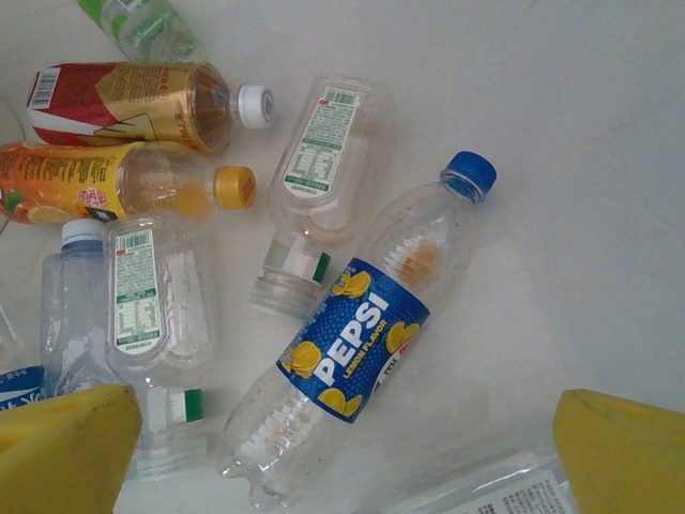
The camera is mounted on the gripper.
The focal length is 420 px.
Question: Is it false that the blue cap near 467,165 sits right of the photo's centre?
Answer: no

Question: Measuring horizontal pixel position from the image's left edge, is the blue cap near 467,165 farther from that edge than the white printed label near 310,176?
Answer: yes

